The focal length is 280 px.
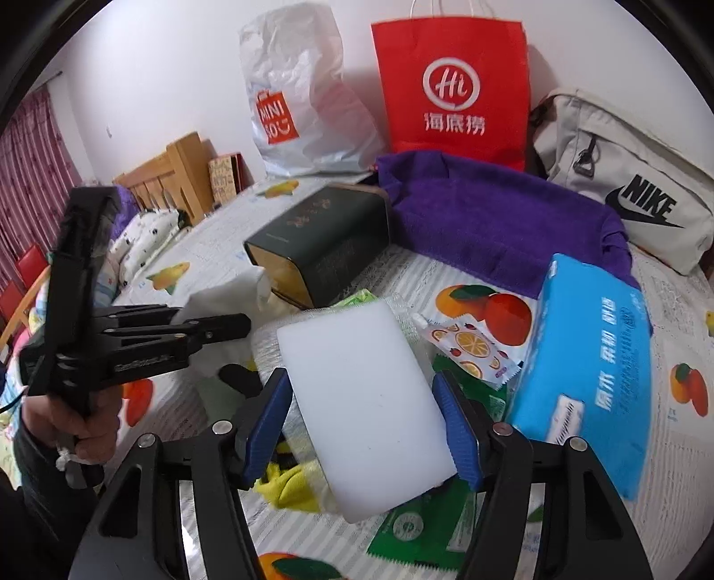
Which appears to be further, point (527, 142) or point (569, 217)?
point (527, 142)

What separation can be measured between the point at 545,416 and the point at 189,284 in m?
0.36

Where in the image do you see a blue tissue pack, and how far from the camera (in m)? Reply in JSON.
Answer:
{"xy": [594, 366], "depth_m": 0.099}

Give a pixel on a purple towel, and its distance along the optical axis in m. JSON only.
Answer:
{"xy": [500, 223], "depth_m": 0.282}

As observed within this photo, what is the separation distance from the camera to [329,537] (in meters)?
0.11

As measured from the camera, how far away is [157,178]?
899 millimetres

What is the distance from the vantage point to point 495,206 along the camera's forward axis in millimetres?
311

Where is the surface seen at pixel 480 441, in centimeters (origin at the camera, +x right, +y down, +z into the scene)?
(3.4, 4.0, 6.7)

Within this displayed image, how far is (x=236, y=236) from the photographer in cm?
35.3

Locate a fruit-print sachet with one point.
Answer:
(473, 348)

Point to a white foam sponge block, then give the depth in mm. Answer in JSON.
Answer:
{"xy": [362, 402], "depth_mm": 95}

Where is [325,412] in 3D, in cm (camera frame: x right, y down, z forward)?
(-1.4, 4.0, 9.5)

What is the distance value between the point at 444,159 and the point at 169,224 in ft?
3.79

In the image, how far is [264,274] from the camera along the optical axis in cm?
16.8

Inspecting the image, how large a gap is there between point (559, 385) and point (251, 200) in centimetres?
49.7

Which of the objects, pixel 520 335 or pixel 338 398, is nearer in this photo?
pixel 338 398

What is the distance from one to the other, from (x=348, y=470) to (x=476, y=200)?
1.145 feet

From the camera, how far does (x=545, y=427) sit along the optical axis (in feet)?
0.30

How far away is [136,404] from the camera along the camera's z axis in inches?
7.10

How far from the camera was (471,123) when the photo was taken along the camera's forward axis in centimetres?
32.0

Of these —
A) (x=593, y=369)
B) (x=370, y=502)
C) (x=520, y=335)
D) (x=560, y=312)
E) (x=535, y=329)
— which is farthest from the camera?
(x=520, y=335)
